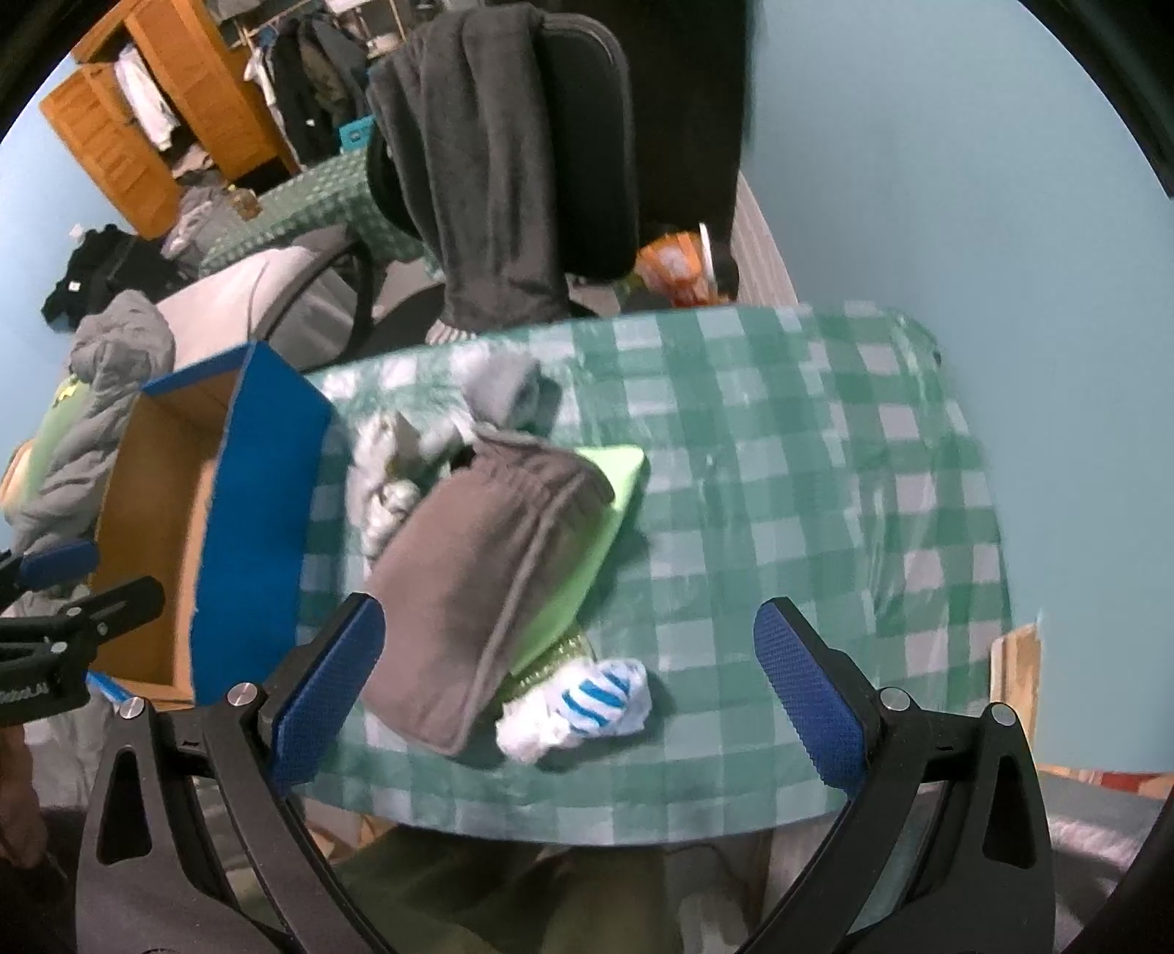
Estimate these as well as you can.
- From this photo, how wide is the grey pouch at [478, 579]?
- From the image, the width of the grey pouch at [478, 579] is estimated at 3.5 inches.
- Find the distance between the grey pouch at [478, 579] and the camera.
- The distance from the camera to the grey pouch at [478, 579] is 9.2 inches.
